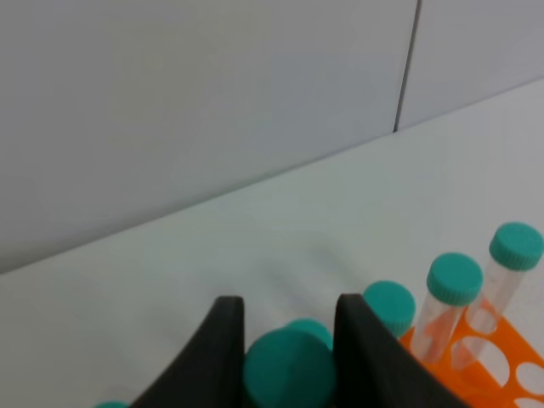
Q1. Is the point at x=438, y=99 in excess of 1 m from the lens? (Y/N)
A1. N

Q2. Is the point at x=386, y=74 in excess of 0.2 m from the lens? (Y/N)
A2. Y

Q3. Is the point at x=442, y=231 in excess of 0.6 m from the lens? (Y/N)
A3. N

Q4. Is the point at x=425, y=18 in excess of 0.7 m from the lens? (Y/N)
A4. N

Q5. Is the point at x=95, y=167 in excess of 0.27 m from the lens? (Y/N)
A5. Y

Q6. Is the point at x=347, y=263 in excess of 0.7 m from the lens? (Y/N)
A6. N

